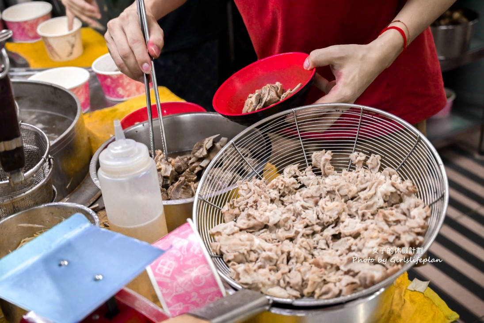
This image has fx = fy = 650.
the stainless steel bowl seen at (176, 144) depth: 1051 mm.
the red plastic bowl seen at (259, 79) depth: 985 mm.
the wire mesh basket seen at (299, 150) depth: 917 mm.
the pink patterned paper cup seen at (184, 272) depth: 686 mm.
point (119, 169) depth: 697 mm.
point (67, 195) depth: 1036 mm.
